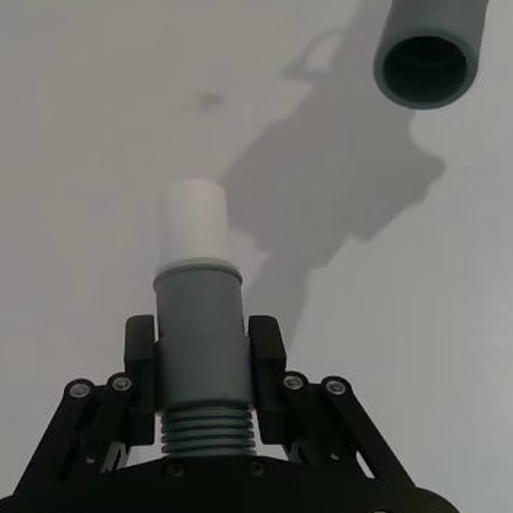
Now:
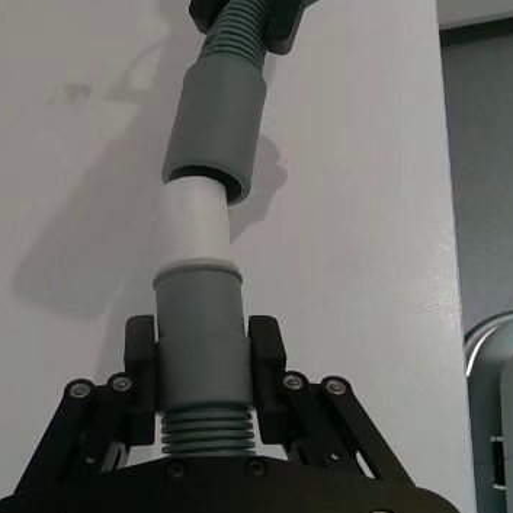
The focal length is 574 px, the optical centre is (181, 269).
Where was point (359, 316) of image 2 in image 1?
[476, 338]
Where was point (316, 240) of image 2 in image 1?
[437, 260]
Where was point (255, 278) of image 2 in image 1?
[372, 290]
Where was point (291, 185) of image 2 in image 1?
[416, 205]
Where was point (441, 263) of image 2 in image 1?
out of view
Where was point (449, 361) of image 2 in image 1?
out of view
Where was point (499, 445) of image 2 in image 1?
out of view
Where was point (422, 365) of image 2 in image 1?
out of view
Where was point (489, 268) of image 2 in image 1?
out of view
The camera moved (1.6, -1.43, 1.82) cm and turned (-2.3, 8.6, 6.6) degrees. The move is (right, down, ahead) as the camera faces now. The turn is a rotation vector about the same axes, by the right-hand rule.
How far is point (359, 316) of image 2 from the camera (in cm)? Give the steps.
Match in image 1: (476, 338)
Lens distortion: small
Without the rotation = (476, 338) rotated by (2.3, -8.6, -6.6) degrees = (378, 284)
Shift in y = 284 − 316 = -32 px
Pixels from centre = 284 − 269 = 15 px
Depth = (focal length × move down − pixels from centre × move ahead) ÷ shift = (574 × (-1.43) − 15 × 1.82) ÷ (-32) = (-820.82 − 27.3) ÷ (-32) = -848.12 ÷ (-32) = 26.5 cm
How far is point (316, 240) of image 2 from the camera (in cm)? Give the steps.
Match in image 1: (437, 260)
Lens distortion: small
Without the rotation = (437, 260) rotated by (2.3, -8.6, -6.6) degrees = (336, 215)
Shift in y = 215 − 240 = -25 px
Pixels from centre = 215 − 269 = -54 px
Depth = (focal length × move down − pixels from centre × move ahead) ÷ shift = (574 × (-1.43) − (-54) × 1.82) ÷ (-25) = (-820.82 − (-98.28)) ÷ (-25) = -722.54 ÷ (-25) = 28.9 cm
